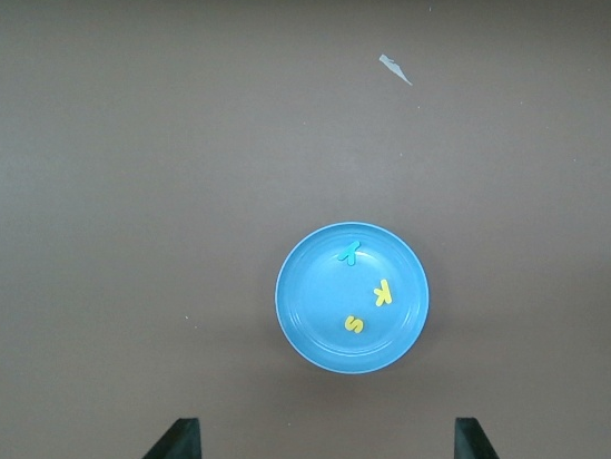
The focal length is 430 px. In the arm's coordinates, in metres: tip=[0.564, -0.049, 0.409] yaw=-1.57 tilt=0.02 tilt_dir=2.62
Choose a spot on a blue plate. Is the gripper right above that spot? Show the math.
Blue plate: pixel (351, 284)
Going straight down, the gripper lands at: (351, 279)
Gap right in the image ≈ -0.001 m
Gap up in the image ≈ -0.006 m
Image right, in the arm's axes = (cos(yaw), sin(yaw)) = (cos(-1.57), sin(-1.57)) = (0.001, -1.000)
Image up, in the arm's axes = (-sin(yaw), cos(yaw)) = (1.000, 0.001)
Move = gap right × image right + gap up × image up = -0.001 × (0.001, -1.000) + (-0.006) × (1.000, 0.001) = (-0.006, 0.001) m
New position = tip + move = (0.564, -0.049) + (-0.006, 0.001) = (0.558, -0.048) m
Length of the move = √((-0.006)² + 0.001²) = 0.006 m
Lined up (within 0.02 m)? 0.006 < 0.02, so yes
